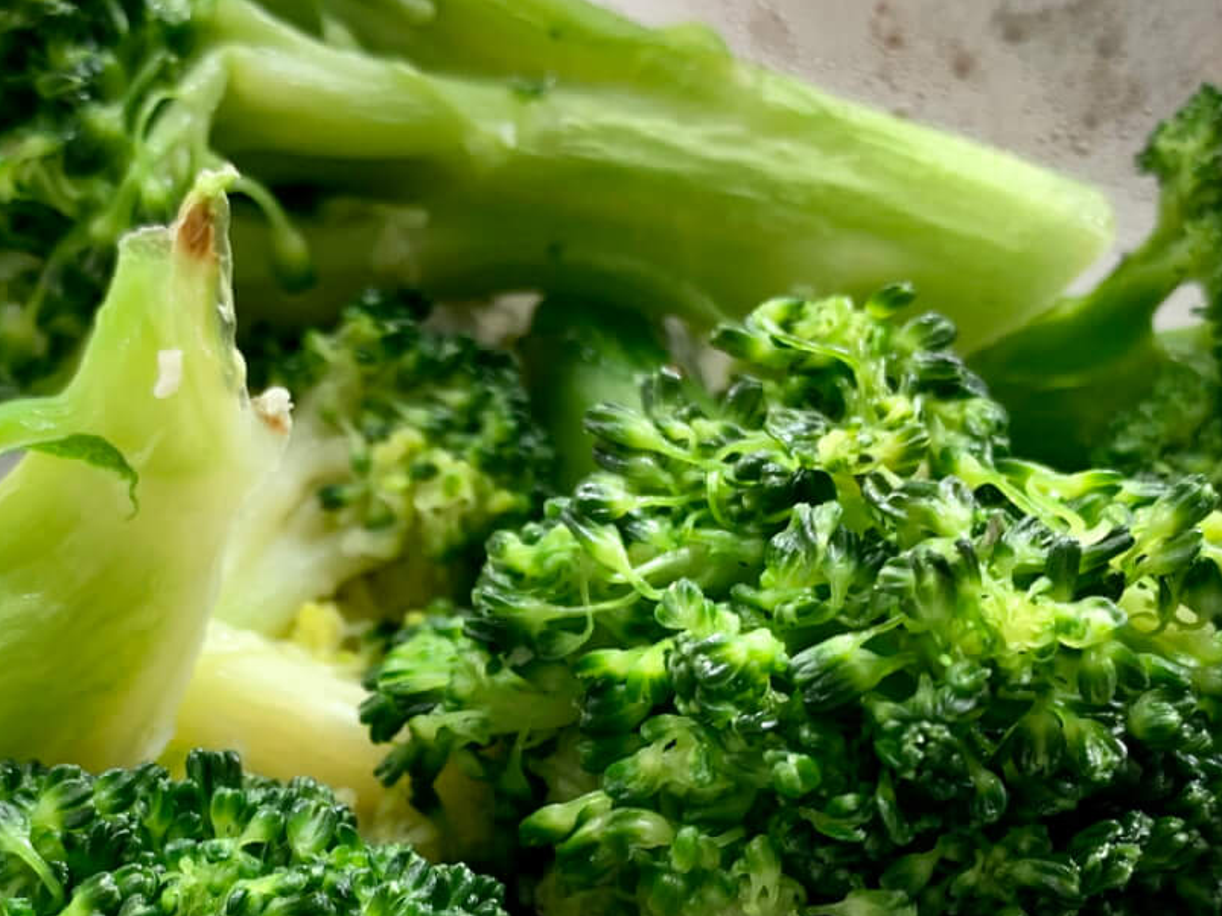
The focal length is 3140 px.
closest to cam between point x=1037, y=76 and the broccoli floret located at x=849, y=729?
Options: point x=1037, y=76 | the broccoli floret located at x=849, y=729
the broccoli floret located at x=849, y=729
Point x=1126, y=591 is how far from the camera?
Options: 154 mm | 244 mm
154 mm
Please tell me the depth of point x=831, y=224 as seen from the camera.
Options: 1183 mm | 191 mm | 645 mm | 351 mm
191 mm
What distance is point x=439, y=6 from the camera at?
Options: 189 mm | 308 mm | 115 mm
189 mm
